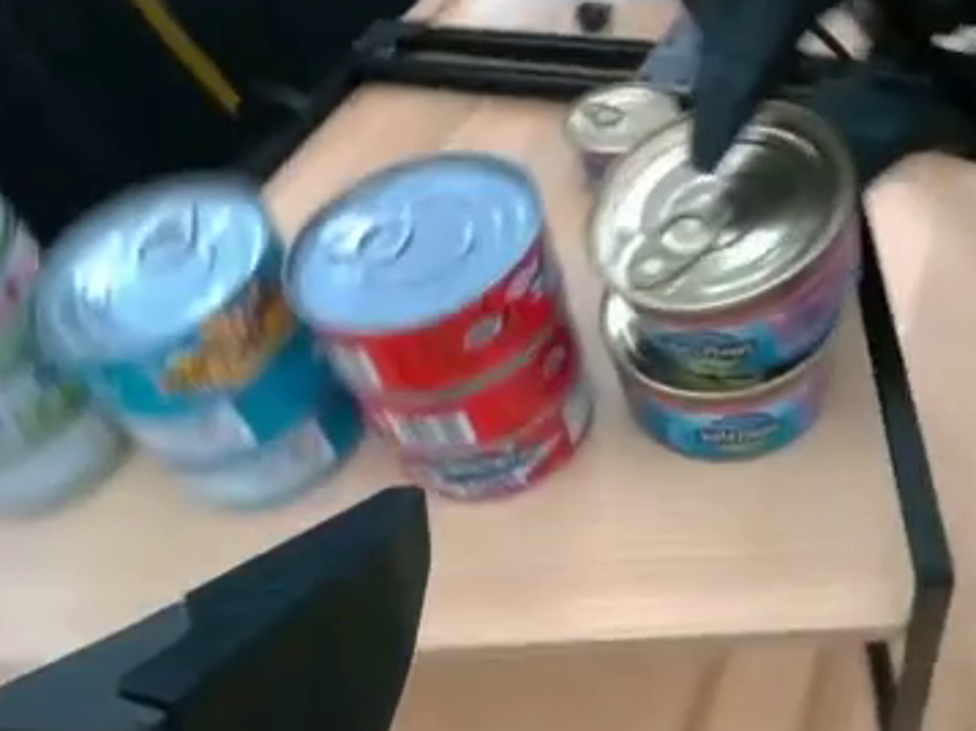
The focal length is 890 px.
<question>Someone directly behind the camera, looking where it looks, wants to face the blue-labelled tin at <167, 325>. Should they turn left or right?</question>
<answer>Left.</answer>
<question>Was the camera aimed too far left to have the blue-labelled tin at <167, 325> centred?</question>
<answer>No.</answer>
